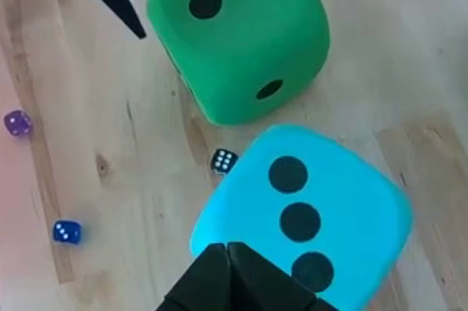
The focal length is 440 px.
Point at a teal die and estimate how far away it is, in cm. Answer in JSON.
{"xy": [306, 217], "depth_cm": 18.7}
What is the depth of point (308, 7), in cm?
21.2
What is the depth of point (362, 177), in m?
0.186
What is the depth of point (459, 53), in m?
0.266
